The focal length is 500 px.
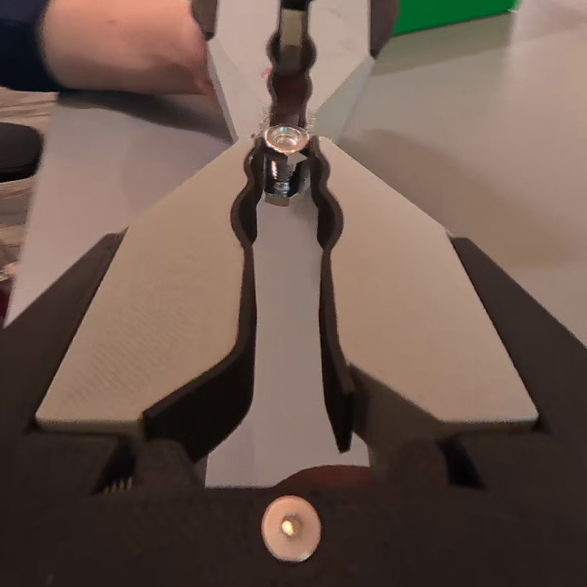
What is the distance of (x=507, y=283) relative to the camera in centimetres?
8.6

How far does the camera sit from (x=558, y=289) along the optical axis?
25.5 cm

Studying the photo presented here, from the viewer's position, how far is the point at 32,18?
323 millimetres

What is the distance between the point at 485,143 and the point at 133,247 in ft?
0.995

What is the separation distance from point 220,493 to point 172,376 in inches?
0.80

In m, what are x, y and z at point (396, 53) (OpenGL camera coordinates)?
(0.094, 0.218, -0.412)

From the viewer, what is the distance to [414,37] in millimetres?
435

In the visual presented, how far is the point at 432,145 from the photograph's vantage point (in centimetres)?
32.8

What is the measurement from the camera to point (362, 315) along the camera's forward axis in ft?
0.265

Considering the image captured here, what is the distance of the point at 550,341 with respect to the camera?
0.257 ft

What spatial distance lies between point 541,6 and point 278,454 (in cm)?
54.4

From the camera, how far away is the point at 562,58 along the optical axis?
0.414 m

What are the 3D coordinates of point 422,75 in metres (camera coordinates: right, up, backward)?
(0.110, 0.185, -0.389)

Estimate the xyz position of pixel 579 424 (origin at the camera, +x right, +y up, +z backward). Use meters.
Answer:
(0.037, -0.015, -0.069)

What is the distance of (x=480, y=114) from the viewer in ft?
1.156
